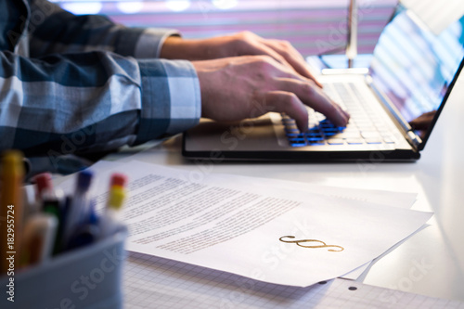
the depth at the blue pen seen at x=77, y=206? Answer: 49.4 cm
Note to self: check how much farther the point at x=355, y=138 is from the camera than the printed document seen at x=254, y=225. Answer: 19.9 cm
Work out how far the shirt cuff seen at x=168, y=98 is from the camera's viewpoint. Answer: 88.3 cm
